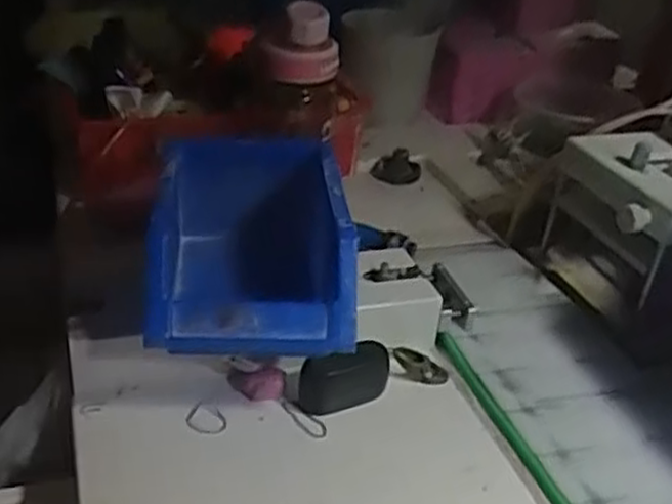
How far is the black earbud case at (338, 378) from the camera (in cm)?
51.0
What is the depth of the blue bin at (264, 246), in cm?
52.9
